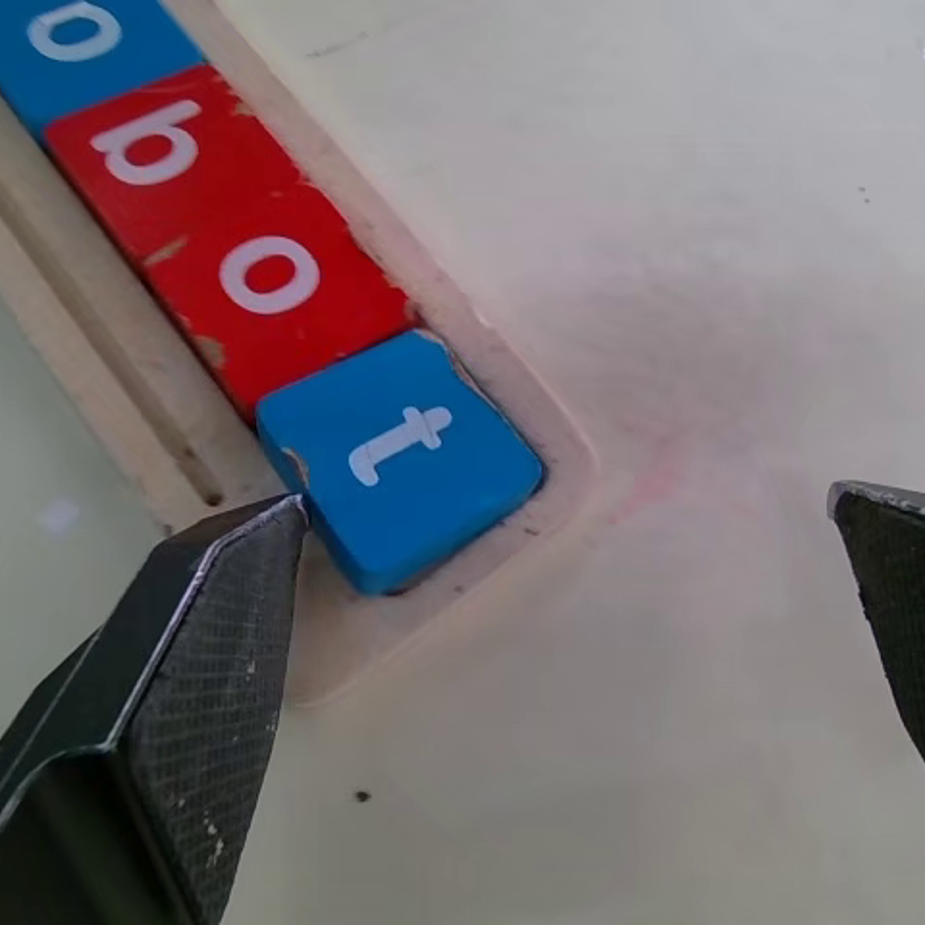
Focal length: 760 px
Input: What gripper opening do I need for the red tile seen at (268, 317)? [centimetres] Leave out the unit.
Output: 2.9
